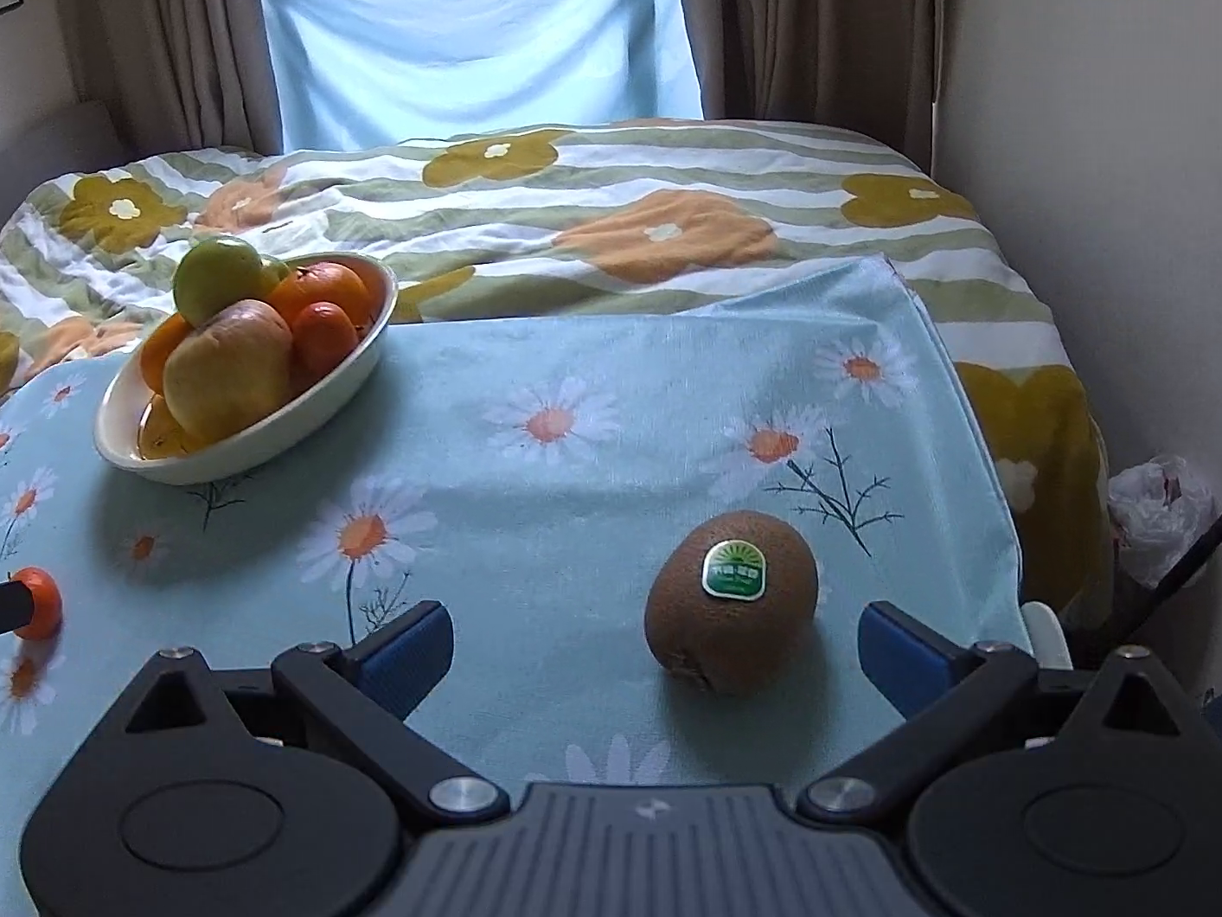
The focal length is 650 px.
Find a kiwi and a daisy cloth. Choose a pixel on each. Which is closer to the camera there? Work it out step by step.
Kiwi: pixel (731, 600), depth ≈ 18.0 cm
Daisy cloth: pixel (556, 477), depth ≈ 26.7 cm
Comparison: 18.0 < 26.7
Closer to the camera: kiwi
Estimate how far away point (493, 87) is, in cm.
140.1
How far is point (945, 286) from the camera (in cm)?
64.1
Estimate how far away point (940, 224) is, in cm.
76.8
